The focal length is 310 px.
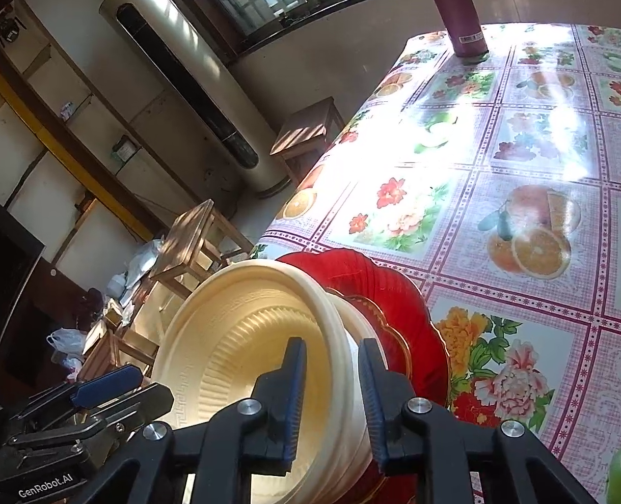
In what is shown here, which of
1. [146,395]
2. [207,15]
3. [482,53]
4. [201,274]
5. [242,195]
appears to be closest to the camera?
[146,395]

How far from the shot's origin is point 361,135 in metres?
0.377

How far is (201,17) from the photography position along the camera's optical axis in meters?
1.467

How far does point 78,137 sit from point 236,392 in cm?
192.4

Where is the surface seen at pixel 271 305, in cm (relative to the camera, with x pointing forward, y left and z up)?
(19.0, 2.4, -3.2)

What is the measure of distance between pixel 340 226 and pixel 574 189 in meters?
0.220

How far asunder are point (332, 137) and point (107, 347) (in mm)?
1344

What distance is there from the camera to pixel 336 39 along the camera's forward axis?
1.290 meters

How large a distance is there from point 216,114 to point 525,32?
5.391 ft

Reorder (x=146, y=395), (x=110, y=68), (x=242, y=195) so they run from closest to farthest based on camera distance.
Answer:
(x=146, y=395)
(x=110, y=68)
(x=242, y=195)

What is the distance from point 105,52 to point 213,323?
2033 millimetres

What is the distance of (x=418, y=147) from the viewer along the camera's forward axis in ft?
1.047

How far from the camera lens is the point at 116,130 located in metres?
1.515

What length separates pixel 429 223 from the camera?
248 mm

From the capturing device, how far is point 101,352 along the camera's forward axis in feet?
3.743

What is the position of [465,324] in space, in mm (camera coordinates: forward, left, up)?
(181, -100, -46)

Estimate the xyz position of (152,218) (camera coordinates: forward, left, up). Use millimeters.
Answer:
(1807, 1003, 222)

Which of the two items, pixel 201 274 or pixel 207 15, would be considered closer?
pixel 201 274

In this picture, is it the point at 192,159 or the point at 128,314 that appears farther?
the point at 192,159

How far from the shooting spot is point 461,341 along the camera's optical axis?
176mm

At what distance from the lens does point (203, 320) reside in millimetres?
193

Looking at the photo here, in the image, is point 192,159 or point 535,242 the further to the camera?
point 192,159

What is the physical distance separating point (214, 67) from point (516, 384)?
192.4 cm
